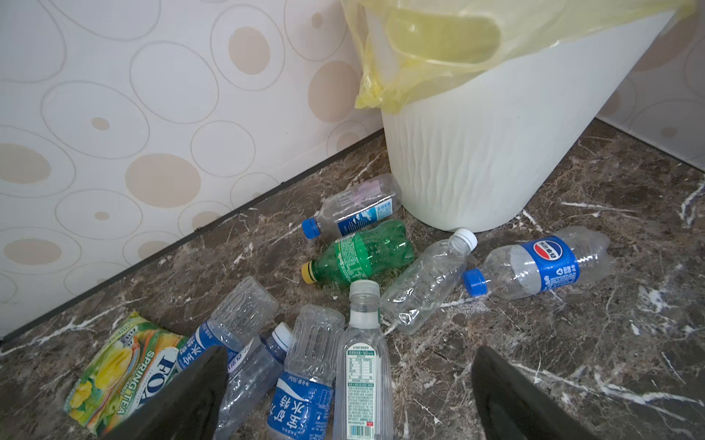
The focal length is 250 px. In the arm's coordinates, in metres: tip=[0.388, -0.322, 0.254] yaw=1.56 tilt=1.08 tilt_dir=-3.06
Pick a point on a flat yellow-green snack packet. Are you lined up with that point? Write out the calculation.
Flat yellow-green snack packet: pixel (122, 373)
Spot straight below the gripper: (379, 388)
Offset right in the picture ≈ -0.353 m
Offset up in the picture ≈ 0.022 m
Picture right, in the arm's axes = (cos(yaw), sin(yaw)) = (cos(1.56), sin(1.56)) = (0.011, 1.000)
Picture up, in the arm's axes = (-sin(yaw), cos(yaw)) = (-1.000, 0.011)
Move = offset right · picture right + offset up · picture up = -0.353 · (0.011, 1.000) + 0.022 · (-1.000, 0.011) = (-0.026, -0.353) m
Goal = tip + move = (0.388, -0.322) + (-0.026, -0.353) = (0.362, -0.675) m
Length of the move = √((-0.026)² + (-0.353)²) = 0.354 m
Lined up (within 0.02 m)? 0.354 ≥ 0.02, so no
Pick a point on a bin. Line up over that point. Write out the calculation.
Bin: pixel (476, 171)
Spot straight below the gripper: (379, 388)
Offset right in the picture ≈ 0.122 m
Offset up in the picture ≈ 0.175 m
Picture right, in the arm's axes = (cos(yaw), sin(yaw)) = (cos(1.56), sin(1.56)) = (0.011, 1.000)
Picture up, in the arm's axes = (-sin(yaw), cos(yaw)) = (-1.000, 0.011)
Move = offset right · picture right + offset up · picture up = 0.122 · (0.011, 1.000) + 0.175 · (-1.000, 0.011) = (-0.174, 0.124) m
Goal = tip + move = (0.388, -0.322) + (-0.174, 0.124) = (0.214, -0.198) m
Length of the move = √((-0.174)² + 0.124²) = 0.214 m
Lined up before the move (within 0.02 m)? 0.214 ≥ 0.02, so no
